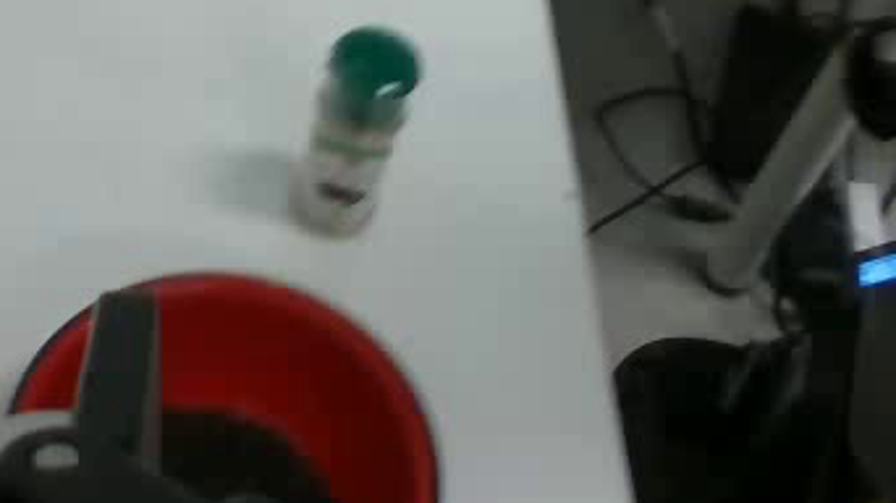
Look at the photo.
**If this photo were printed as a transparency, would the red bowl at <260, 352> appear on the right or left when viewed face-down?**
right

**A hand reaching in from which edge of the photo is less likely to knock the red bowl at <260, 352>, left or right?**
right

